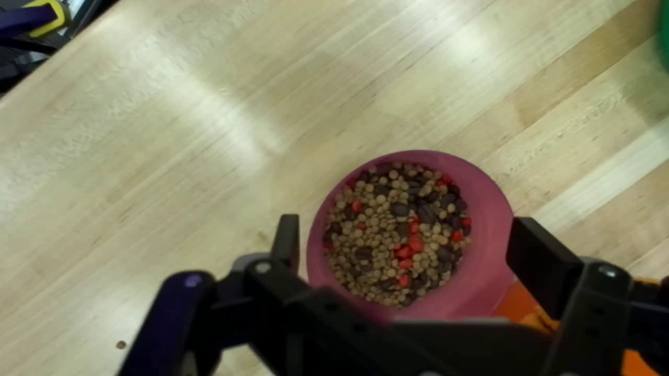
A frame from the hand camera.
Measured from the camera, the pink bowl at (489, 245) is 23.7 cm away.
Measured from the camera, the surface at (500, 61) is 23.9 cm away.
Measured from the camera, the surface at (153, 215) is 24.2 cm away.
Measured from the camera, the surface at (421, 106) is 24.1 cm away.
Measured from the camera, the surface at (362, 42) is 23.0 cm away.
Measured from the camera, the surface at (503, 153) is 25.2 cm away.
